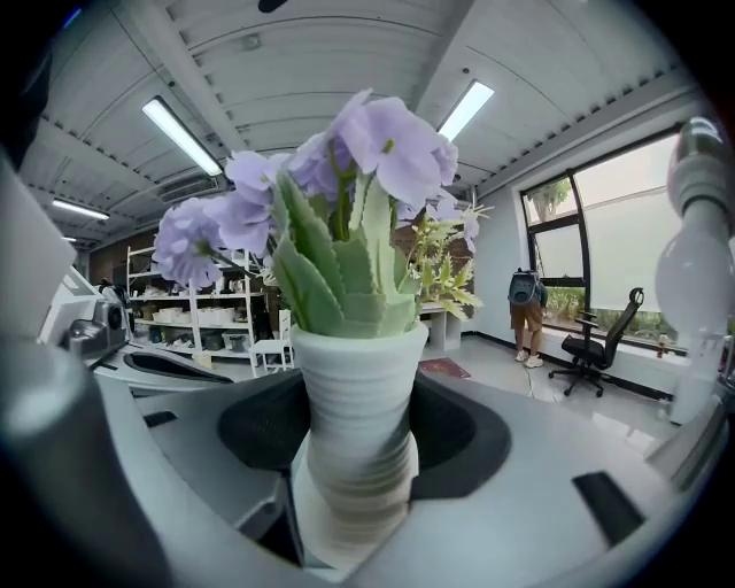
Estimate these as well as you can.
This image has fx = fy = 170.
### Measure the straight-line distance from pixel [507, 340] to pixel [510, 229]. Answer in metres. Round it.
1.8

### Looking at this photo, what's the depth of pixel [510, 229] in metres? Round it.
2.2

### i need the depth for pixel [516, 239]
Answer in metres. Round it.
2.1

### Report the depth value at pixel [487, 380]. Answer in metres. Round it.
1.6

### Depth to pixel [494, 162], please. Answer in metres. Round it.
1.9

### Find the depth of pixel [488, 261]. Answer in metres. Round it.
2.7

